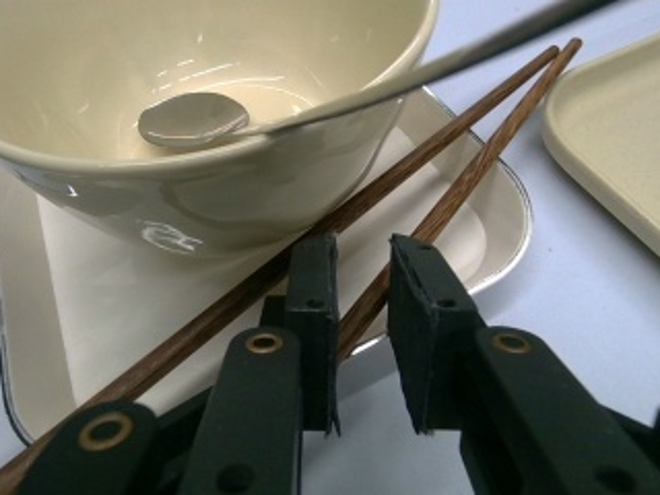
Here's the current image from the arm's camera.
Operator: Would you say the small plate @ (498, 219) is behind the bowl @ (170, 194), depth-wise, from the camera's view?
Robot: yes
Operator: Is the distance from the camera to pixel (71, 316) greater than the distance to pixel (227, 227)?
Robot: yes
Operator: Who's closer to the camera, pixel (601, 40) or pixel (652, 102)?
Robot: Should be pixel (652, 102).
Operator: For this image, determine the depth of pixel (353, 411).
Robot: I'd say 118 mm.
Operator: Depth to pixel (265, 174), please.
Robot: 85 mm from the camera.
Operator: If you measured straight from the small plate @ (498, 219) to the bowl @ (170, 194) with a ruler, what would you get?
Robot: ~101 mm
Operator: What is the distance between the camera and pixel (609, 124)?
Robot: 167 mm.
